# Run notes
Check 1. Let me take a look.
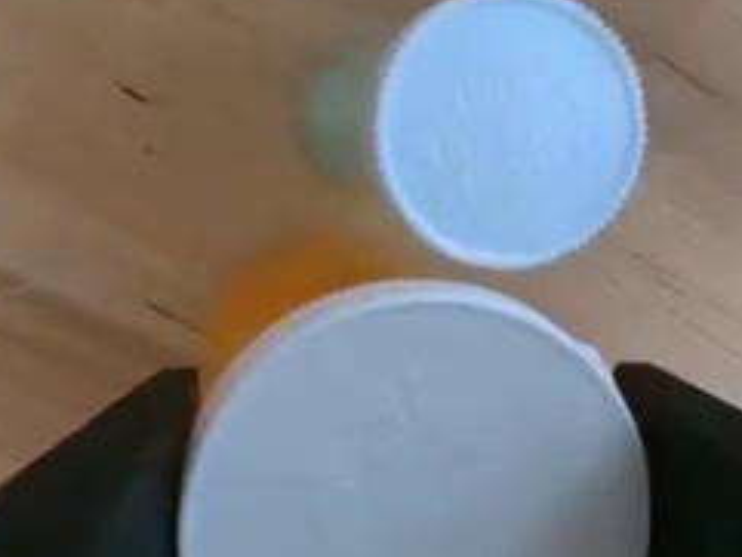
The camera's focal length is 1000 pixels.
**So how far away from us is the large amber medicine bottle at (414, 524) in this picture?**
The depth is 8.8 centimeters.

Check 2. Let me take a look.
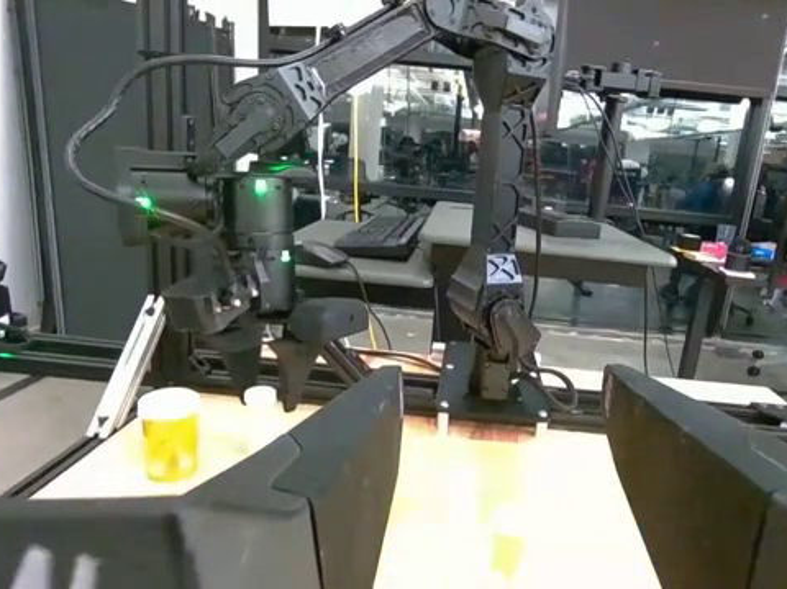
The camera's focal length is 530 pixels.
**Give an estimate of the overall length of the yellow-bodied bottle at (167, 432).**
That's around 7.6 centimeters.

